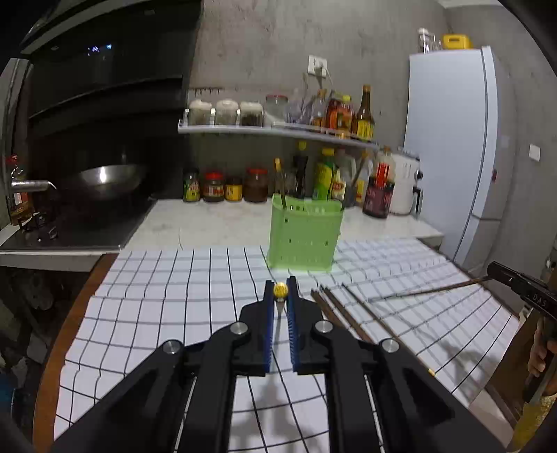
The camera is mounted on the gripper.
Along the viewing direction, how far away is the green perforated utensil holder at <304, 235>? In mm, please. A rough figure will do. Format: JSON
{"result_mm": 409}
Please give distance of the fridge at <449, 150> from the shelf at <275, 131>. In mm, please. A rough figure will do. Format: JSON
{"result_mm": 779}
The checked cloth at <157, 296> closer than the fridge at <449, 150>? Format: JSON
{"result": true}
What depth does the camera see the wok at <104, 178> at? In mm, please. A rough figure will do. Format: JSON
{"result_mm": 604}
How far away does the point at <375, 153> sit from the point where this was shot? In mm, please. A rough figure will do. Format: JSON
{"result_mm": 817}
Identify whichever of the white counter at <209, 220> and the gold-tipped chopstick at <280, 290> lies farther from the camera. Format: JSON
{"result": "white counter"}
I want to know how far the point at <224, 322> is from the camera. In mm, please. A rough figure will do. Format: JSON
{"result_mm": 291}
